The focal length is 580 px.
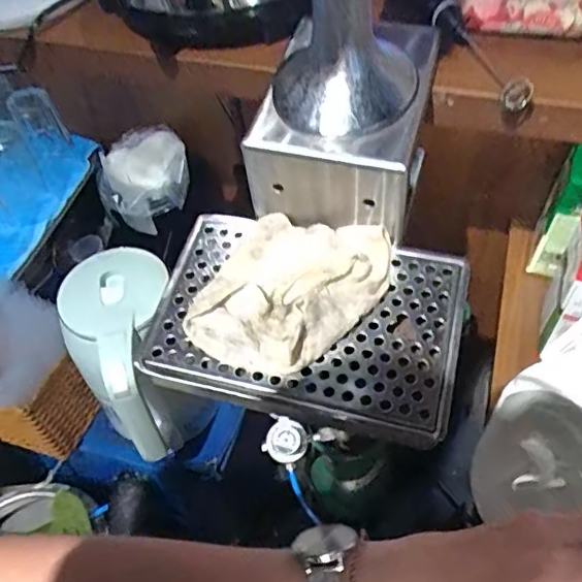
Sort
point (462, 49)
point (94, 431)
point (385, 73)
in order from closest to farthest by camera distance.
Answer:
point (385, 73) < point (462, 49) < point (94, 431)

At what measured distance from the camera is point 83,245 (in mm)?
986

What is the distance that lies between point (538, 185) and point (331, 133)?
1.527 feet

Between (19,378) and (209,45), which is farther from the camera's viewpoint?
(19,378)

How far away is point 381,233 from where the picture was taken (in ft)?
1.549

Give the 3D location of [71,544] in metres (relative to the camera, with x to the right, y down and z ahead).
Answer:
(-0.114, 0.131, 0.302)

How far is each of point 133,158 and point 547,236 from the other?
628 mm

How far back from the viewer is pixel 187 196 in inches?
34.43

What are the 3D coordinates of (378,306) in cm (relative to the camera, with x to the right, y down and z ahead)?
(6.8, 1.2, 45.1)

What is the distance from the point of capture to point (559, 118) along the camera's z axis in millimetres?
460

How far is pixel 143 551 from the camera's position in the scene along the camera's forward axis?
300 mm

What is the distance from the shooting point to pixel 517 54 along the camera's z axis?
1.627 feet

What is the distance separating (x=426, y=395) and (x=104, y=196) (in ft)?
2.029

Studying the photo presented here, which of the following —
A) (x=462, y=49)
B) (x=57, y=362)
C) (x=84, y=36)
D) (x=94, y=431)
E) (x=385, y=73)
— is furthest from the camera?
(x=94, y=431)

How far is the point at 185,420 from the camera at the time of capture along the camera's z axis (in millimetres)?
812

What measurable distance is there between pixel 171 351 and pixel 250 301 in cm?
7.4

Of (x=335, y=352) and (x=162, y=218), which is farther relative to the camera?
(x=162, y=218)

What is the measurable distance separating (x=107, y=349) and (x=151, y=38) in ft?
1.022

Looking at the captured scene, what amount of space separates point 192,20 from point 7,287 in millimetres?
467

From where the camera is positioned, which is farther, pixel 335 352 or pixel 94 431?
pixel 94 431

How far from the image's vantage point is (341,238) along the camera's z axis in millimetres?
470

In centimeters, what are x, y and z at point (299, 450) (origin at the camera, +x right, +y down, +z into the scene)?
(1.2, 22.1, 80.5)

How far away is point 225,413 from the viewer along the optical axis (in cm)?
82.4
